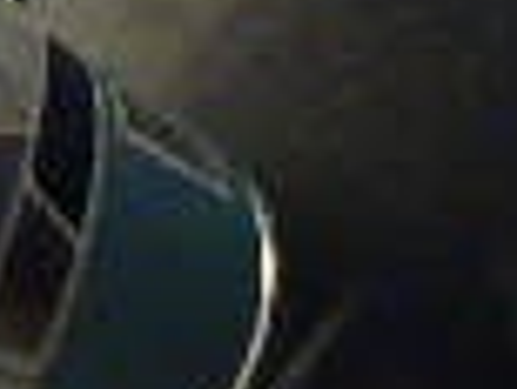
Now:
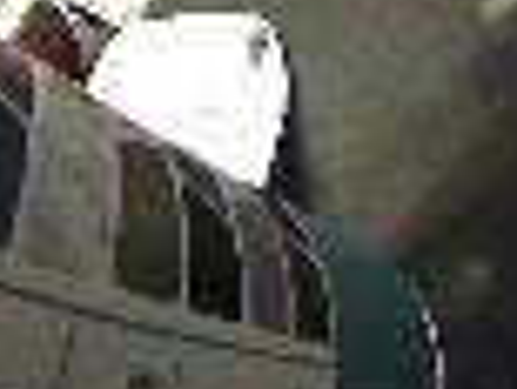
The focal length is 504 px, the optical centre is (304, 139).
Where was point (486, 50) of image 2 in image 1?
out of view
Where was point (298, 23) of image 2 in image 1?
out of view
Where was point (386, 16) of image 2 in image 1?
out of view
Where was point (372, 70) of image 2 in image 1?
out of view
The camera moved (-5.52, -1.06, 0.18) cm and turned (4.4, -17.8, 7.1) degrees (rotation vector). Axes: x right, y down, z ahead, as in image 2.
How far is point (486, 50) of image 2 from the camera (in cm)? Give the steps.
Same point in image 1: out of view, so can't triangulate
Depth ≈ 15.6 cm
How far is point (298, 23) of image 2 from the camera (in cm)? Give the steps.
Same point in image 1: out of view, so can't triangulate
Depth ≈ 25.2 cm
